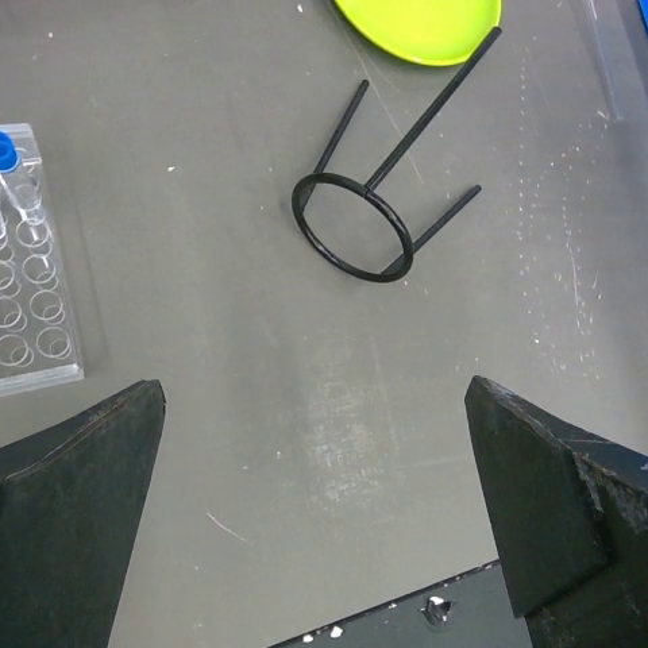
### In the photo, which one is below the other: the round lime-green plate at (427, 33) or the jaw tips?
The jaw tips

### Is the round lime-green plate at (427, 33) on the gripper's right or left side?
Right

